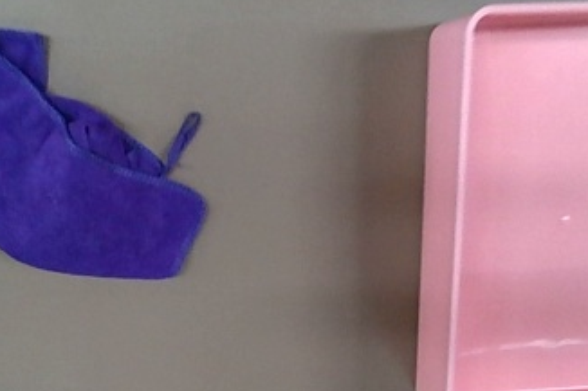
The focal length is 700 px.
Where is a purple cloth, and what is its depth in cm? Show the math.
Pixel: (49, 181)
Opposite edges: (26, 261), (101, 112)
Apparent span = √((101 − 26)² + (261 − 112)²) = 167 px
Real span ≈ 12.4 cm
Depth = focal length × real span / apparent span = 700 × 12.4 / 167 = 52.0 cm
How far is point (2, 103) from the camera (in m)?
0.486
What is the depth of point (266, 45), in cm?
49.3
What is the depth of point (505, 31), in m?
0.493
